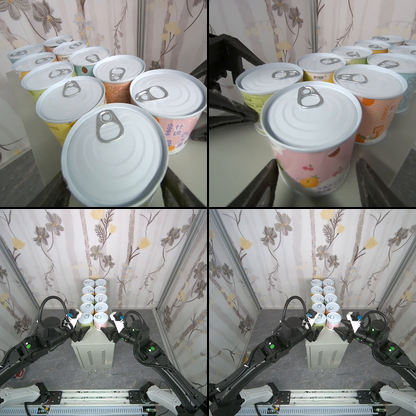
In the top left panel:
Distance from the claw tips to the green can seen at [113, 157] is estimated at 0.9 inches.
